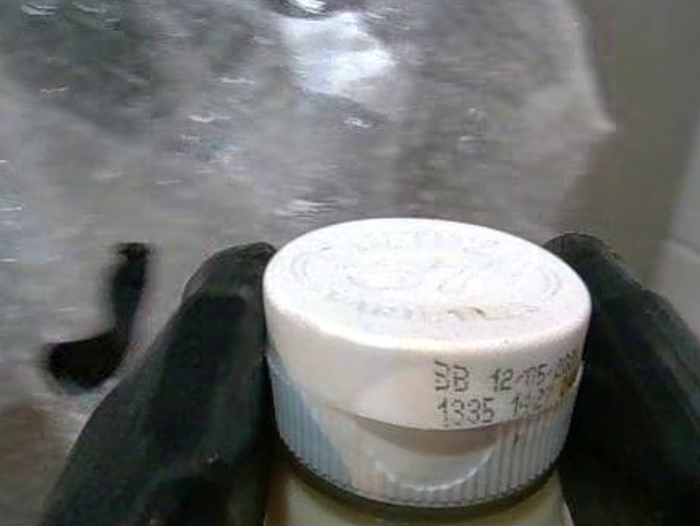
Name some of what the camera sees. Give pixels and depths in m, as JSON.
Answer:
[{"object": "white cap", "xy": [425, 335], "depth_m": 0.061}]

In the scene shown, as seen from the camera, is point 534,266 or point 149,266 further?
point 149,266

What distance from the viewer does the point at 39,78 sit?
157 millimetres

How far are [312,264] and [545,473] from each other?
0.034 meters

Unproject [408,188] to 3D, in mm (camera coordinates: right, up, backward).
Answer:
(20, 26, -226)

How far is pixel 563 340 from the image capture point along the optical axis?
0.064m

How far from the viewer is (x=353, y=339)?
6.1 cm

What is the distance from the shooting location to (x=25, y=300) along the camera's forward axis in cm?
16.4

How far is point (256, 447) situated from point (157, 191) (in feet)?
0.412

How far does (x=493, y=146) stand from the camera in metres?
0.265

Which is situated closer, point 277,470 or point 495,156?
point 277,470

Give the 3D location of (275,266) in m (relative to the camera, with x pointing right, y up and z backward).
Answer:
(-0.009, 0.000, -0.077)

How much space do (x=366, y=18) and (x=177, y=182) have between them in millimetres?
90

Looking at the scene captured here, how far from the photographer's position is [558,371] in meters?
0.065

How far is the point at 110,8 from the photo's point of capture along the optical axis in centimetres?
16.1

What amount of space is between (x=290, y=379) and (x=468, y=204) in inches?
7.92

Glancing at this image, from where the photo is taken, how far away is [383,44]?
0.699ft

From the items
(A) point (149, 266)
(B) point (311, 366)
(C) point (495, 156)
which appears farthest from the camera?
(C) point (495, 156)
